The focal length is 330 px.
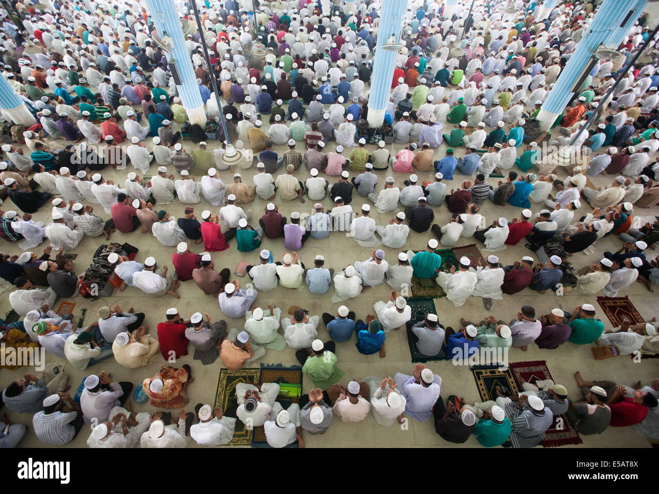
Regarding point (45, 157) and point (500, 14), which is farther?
point (500, 14)

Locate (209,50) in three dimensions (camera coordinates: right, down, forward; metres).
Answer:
(-4.46, -7.26, 12.19)

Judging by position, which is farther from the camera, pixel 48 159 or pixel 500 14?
pixel 500 14

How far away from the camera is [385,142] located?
28.5 feet

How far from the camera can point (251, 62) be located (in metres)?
11.4

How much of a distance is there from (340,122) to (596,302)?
22.5ft

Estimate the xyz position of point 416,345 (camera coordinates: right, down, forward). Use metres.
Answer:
(1.32, 1.51, 5.03)

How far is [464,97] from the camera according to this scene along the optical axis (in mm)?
9930

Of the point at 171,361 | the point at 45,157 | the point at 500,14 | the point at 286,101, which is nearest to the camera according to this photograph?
the point at 171,361

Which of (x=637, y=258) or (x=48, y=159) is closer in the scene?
(x=637, y=258)

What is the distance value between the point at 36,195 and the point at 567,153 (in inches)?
463

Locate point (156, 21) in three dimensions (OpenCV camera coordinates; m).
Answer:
(-3.67, -4.78, 6.97)

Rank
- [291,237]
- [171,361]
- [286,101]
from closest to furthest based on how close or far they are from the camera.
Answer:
[171,361] < [291,237] < [286,101]

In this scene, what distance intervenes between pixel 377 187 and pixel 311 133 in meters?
2.13

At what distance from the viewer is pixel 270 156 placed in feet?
24.2

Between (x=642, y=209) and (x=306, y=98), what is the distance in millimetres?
8924

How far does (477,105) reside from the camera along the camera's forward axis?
9.47 metres

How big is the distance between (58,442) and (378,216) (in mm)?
6021

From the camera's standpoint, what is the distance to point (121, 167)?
7840mm

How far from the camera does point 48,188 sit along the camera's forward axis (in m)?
7.05

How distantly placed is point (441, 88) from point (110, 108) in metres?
9.61

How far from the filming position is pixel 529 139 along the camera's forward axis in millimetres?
8968

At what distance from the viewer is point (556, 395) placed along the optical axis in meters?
4.31
